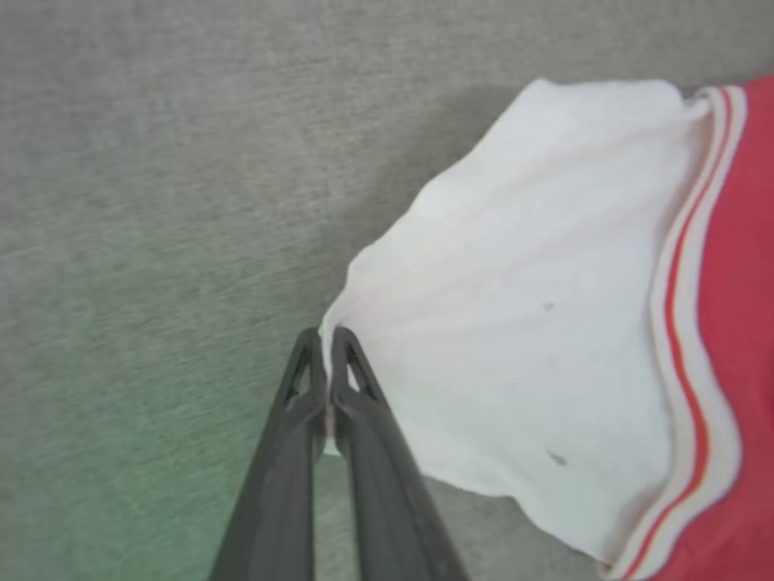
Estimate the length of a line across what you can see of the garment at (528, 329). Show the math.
Actual span ≈ 13.5 cm
Edges: (453, 483), (651, 81)
Span in the image = √((651 - 453)² + (483 - 81)²) = 448 px
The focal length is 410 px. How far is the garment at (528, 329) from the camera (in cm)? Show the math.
Depth = focal length · actual span / span in the image = 410 · 13.5 / 448 = 12.4 cm
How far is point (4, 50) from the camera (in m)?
0.107
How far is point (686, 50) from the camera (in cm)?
14.0
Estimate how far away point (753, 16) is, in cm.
14.8
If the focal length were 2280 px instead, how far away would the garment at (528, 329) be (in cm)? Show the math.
Depth = focal length · actual span / span in the image = 2280 · 13.5 / 448 = 68.7 cm
